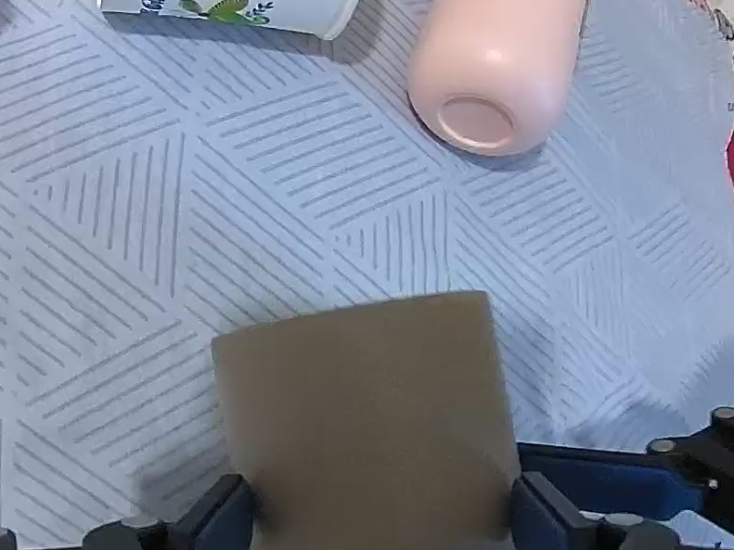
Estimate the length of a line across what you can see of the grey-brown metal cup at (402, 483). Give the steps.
Actual size: about 5.7 cm
Opposite edges: (259, 509), (518, 463)
Apparent size = sqrt((518 - 259)^2 + (509 - 463)^2) = 263 px
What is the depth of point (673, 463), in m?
0.17
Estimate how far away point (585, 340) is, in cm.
28.7
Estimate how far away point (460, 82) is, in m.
0.23
